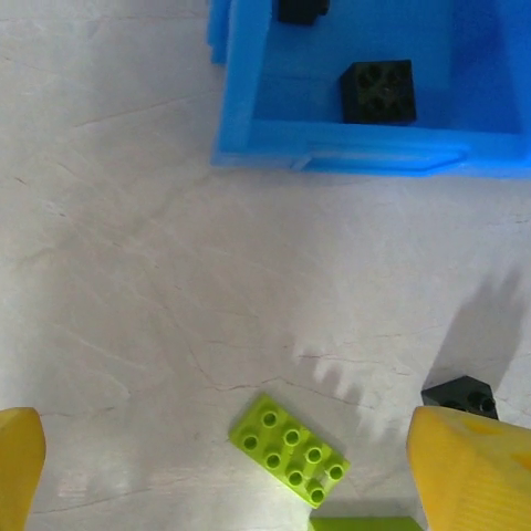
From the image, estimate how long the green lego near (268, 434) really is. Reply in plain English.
That's around 6.5 cm.
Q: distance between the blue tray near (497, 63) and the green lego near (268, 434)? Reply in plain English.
roughly 22.1 cm
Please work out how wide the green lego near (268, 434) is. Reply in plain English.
Around 3.0 cm, I'd say.
